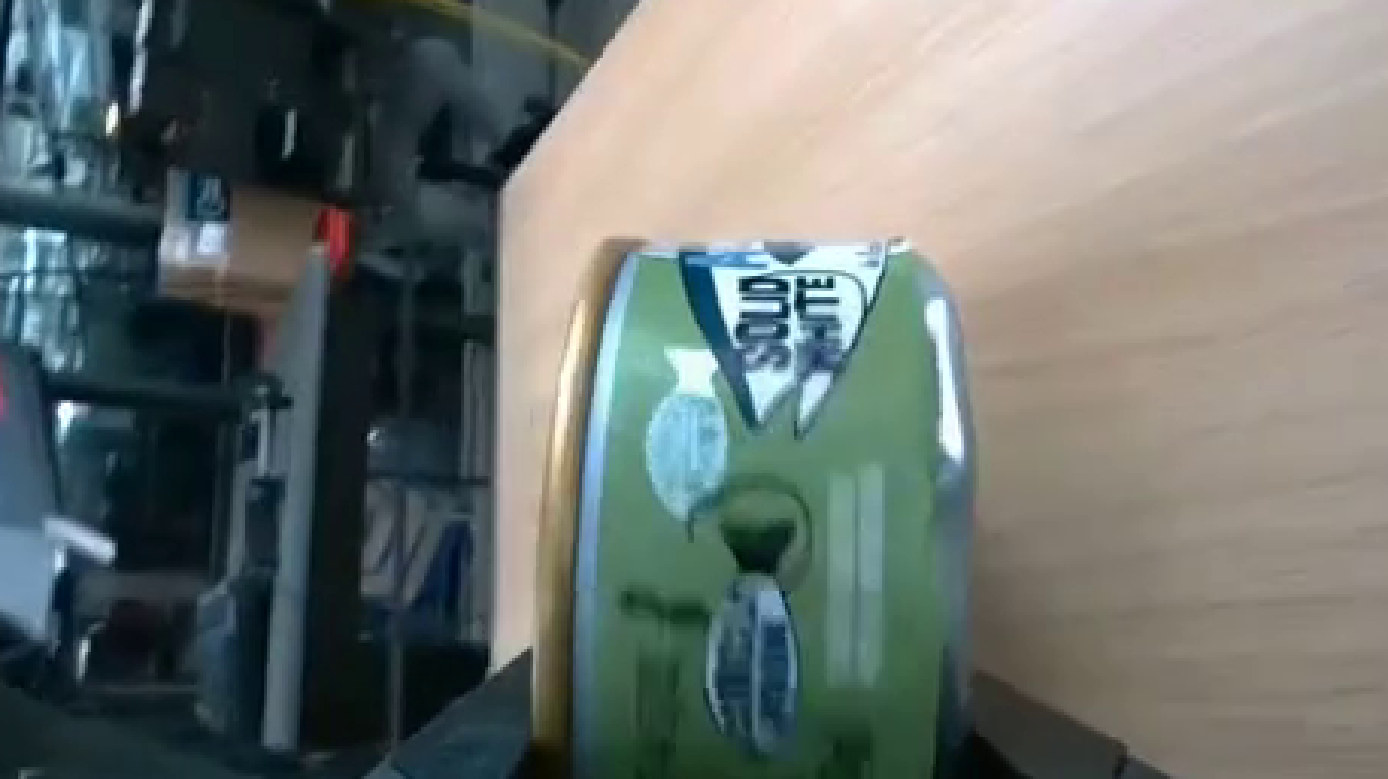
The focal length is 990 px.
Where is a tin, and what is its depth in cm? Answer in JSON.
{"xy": [762, 628], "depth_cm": 7.6}
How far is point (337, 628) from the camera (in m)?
0.796
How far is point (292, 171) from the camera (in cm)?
205.5
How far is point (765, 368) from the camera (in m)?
0.081
